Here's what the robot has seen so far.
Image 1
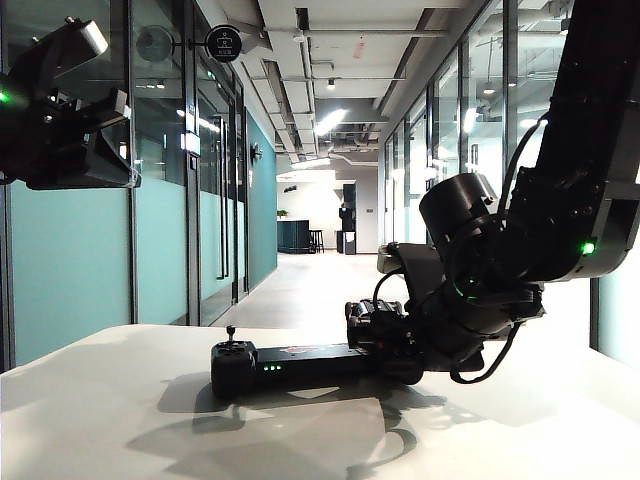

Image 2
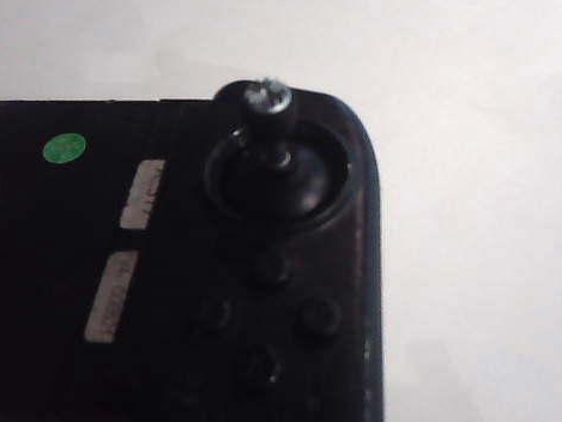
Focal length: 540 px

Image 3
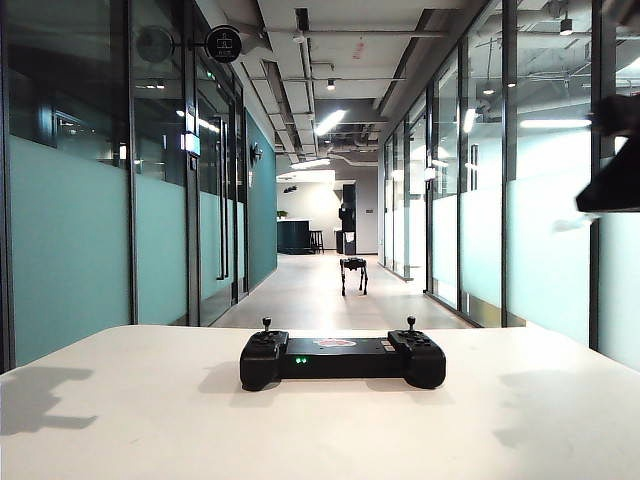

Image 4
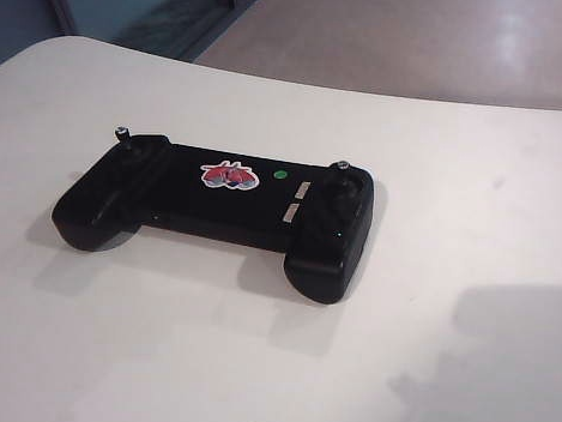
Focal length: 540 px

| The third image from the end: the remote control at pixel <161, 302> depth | 96 millimetres |
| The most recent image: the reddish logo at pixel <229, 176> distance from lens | 418 millimetres |
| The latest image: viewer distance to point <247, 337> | 343 millimetres |
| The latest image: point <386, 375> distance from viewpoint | 312 millimetres |
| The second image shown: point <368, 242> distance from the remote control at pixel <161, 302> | 38 millimetres |
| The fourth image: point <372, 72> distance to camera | 1994 millimetres |
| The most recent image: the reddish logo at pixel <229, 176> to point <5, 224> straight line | 185 millimetres |
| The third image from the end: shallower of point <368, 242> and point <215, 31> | point <368, 242> |
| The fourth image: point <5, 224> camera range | 447 millimetres |
